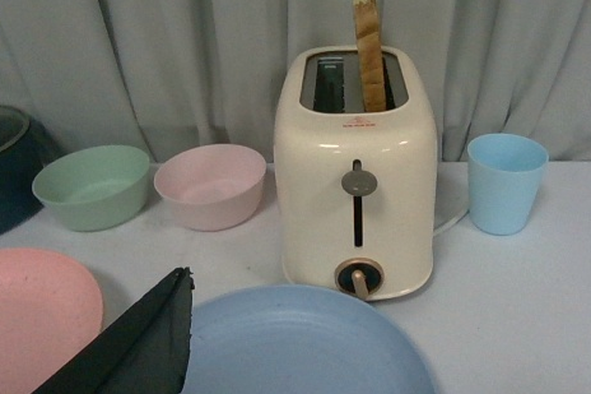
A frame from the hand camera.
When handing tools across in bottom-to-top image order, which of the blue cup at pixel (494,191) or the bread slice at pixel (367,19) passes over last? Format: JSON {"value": "the bread slice"}
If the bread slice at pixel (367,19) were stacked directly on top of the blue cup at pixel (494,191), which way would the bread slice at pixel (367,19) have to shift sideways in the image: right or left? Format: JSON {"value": "right"}
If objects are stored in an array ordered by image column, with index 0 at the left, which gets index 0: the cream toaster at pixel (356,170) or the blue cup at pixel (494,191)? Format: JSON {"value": "the cream toaster"}
